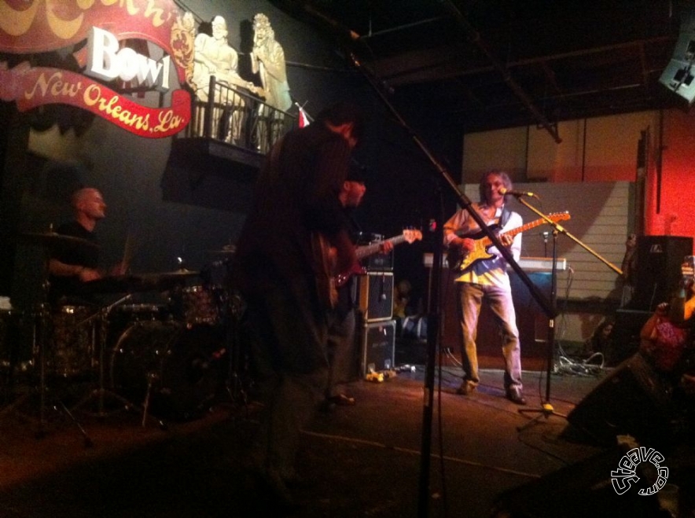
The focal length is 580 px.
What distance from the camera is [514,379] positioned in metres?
4.77

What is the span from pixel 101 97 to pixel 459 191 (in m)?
3.57

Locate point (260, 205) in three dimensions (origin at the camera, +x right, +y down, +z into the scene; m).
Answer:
(-0.36, -0.22, 2.43)

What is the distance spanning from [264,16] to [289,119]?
1193 millimetres

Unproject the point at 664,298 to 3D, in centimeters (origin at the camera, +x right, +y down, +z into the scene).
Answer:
(366, 45, 669)

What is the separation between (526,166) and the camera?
33.0ft

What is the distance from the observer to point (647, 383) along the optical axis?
10.8 feet

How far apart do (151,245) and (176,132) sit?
3.64 feet

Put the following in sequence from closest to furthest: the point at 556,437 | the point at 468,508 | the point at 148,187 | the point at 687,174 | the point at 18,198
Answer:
the point at 468,508 < the point at 556,437 < the point at 18,198 < the point at 148,187 < the point at 687,174

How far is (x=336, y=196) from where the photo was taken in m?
2.35

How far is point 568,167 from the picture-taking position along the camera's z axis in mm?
9766

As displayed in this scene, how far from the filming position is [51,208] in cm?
466

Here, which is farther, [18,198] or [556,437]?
[18,198]

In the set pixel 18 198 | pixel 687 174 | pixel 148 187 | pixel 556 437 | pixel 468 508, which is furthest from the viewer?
pixel 687 174

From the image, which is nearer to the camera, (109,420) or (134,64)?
(109,420)

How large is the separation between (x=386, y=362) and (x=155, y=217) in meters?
2.68

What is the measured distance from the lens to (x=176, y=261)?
18.9 feet

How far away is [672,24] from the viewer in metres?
6.10

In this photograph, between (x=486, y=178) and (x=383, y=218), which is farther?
(x=383, y=218)

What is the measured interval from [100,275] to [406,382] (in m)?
2.94

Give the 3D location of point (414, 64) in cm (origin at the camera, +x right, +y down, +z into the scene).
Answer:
(91, -263, 786)

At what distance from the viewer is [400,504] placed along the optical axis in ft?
8.32

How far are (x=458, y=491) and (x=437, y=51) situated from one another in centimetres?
629
